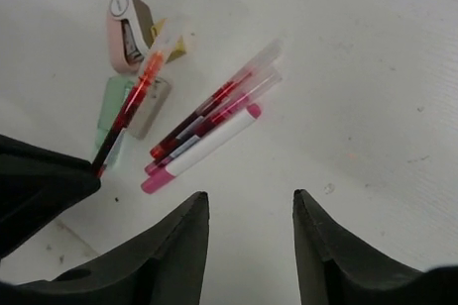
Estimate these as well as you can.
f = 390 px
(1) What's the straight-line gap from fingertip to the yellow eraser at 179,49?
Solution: 8.6 inches
